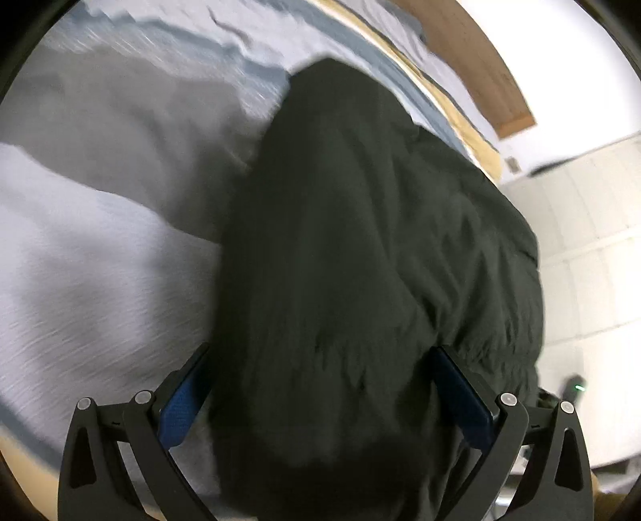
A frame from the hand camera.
[request] Guess how far the spot at pixel [229, 128] is from the lens. (Unit: cm)
[reply] 18.0
[request] Guess how far the spot at pixel [181, 191] is from the lens. (Unit: cm)
[reply] 14.6
[request] Guess how far the spot at pixel [501, 397] is from the lens. (Unit: cm)
[reply] 6.2
[request] Guess how far the spot at pixel [468, 97] is from the lens. (Unit: cm)
[reply] 86.4
[request] Guess how far the spot at pixel [192, 333] is from the lens. (Unit: cm)
[reply] 13.5
[request] Guess how far the spot at pixel [313, 174] is from the lens. (Unit: cm)
[reply] 10.2
